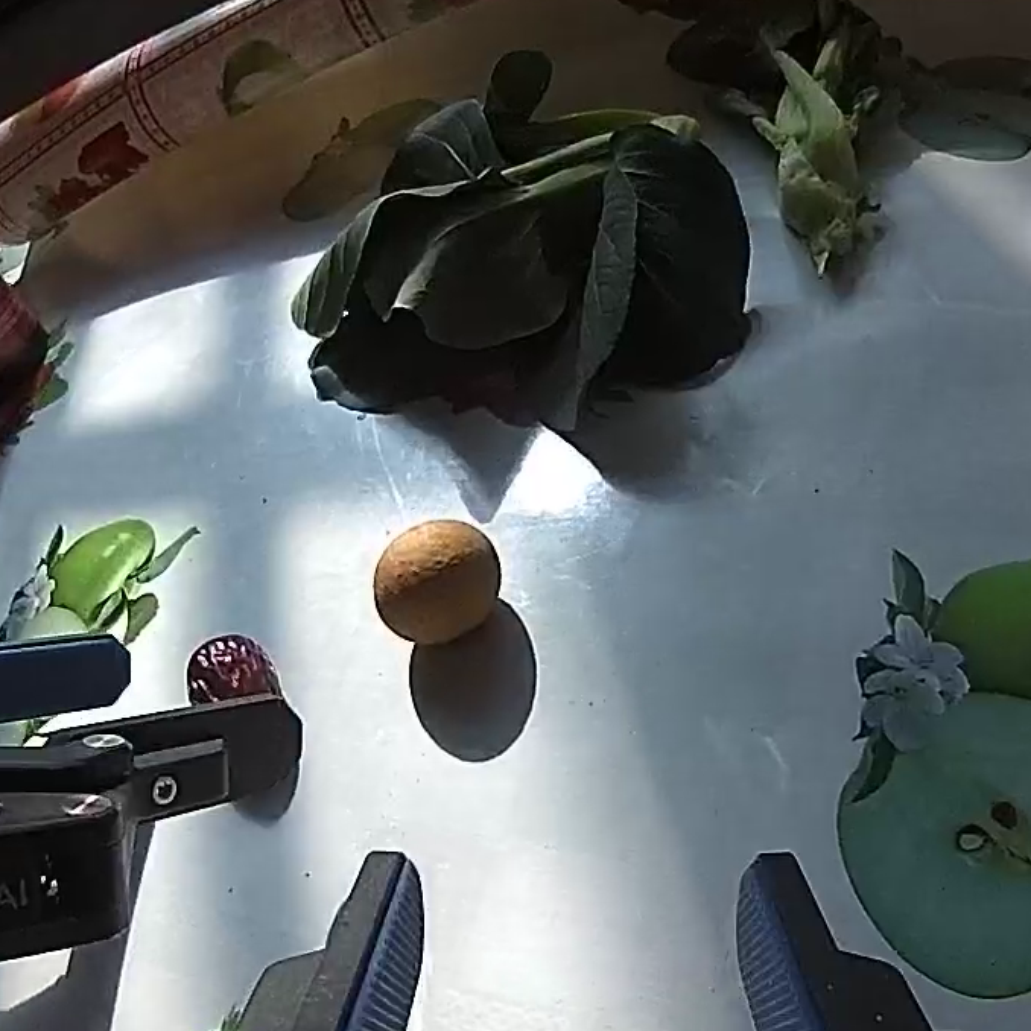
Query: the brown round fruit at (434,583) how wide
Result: approximately 2.8 cm
